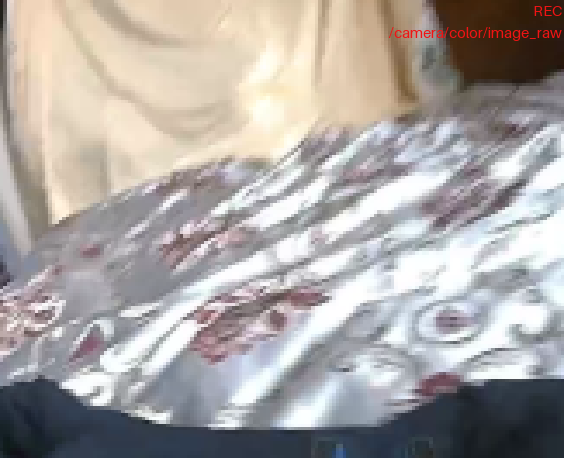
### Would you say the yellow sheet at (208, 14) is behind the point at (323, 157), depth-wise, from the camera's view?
Yes

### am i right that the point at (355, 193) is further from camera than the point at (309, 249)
Yes

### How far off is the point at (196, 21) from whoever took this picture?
129.8 cm

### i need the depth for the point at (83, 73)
134.0 cm

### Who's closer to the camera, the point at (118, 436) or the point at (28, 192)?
The point at (118, 436)

